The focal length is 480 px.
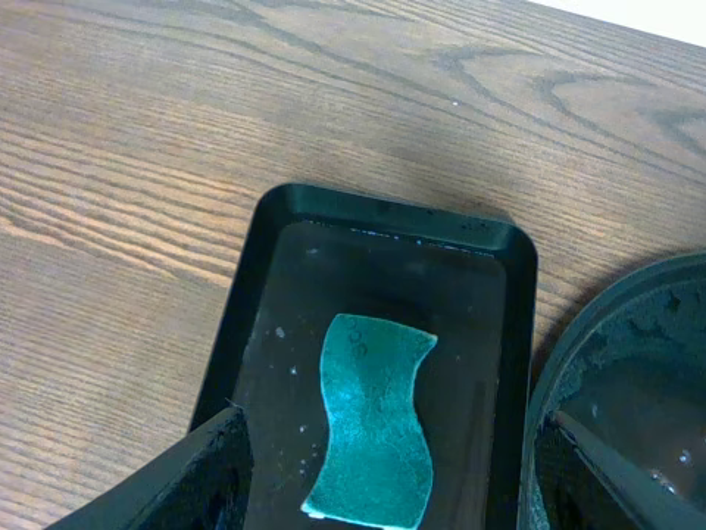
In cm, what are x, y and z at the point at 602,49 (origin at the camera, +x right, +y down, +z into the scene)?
(22.8, -19.8, 41.6)

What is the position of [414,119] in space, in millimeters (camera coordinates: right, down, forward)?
(51, -119, 389)

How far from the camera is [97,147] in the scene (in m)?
0.380

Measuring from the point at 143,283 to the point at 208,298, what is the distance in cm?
4.6

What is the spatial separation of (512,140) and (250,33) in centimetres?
24.4

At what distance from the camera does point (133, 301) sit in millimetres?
336

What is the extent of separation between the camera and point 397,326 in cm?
29.2

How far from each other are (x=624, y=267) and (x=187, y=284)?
12.49 inches

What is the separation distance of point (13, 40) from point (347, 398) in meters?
0.407

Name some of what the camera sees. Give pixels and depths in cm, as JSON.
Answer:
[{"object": "small rectangular black tray", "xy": [287, 295], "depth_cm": 33.3}, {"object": "teal sponge", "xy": [375, 420], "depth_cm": 27.4}]

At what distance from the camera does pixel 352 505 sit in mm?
257

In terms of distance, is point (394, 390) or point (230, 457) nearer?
point (230, 457)

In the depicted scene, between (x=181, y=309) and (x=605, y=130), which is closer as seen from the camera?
(x=181, y=309)

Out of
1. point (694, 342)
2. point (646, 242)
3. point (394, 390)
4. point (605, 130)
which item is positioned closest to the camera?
point (394, 390)

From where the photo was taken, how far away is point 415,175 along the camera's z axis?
14.58 inches

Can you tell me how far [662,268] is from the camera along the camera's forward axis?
321mm

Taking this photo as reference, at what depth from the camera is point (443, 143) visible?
381mm

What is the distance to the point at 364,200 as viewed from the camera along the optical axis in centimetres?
32.3
